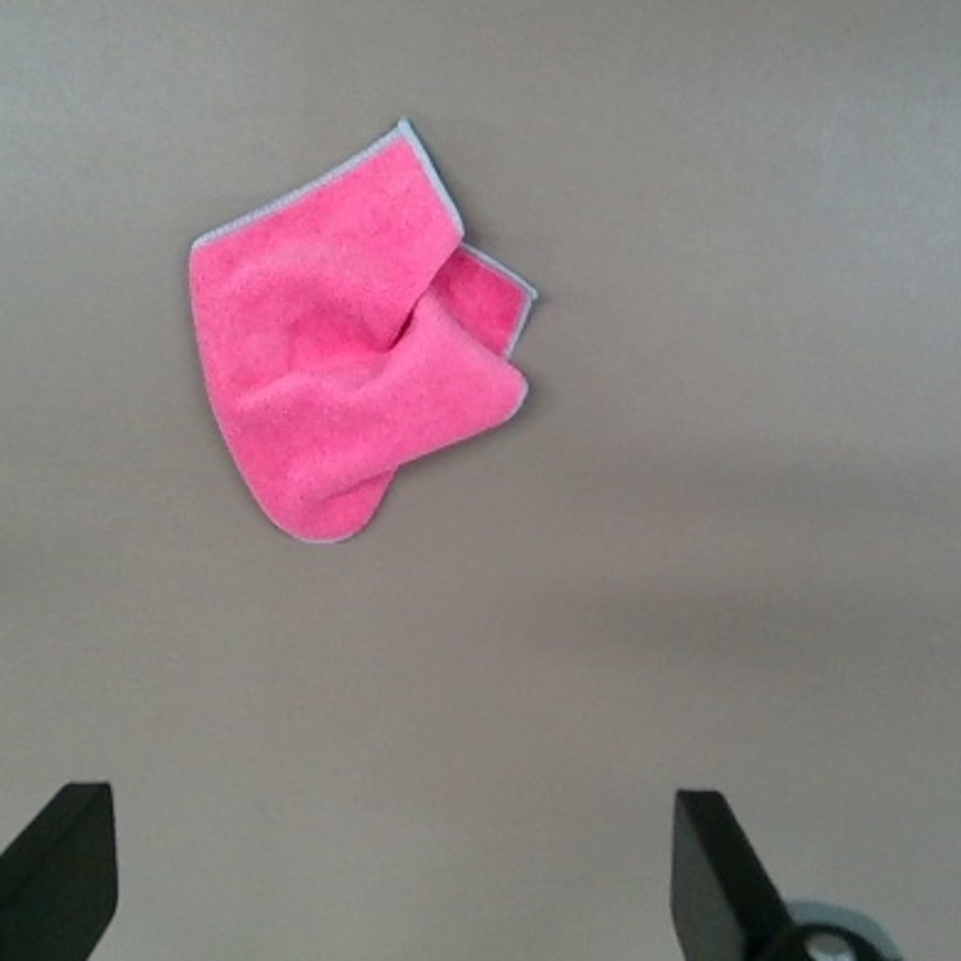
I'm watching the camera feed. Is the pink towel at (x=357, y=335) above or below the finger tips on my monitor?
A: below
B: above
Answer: B
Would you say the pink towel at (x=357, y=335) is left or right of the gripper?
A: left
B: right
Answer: A
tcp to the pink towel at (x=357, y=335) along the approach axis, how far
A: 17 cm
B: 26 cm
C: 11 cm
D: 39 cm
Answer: D
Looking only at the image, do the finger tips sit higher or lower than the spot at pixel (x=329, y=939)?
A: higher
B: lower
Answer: A
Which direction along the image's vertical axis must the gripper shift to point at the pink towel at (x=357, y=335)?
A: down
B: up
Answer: B
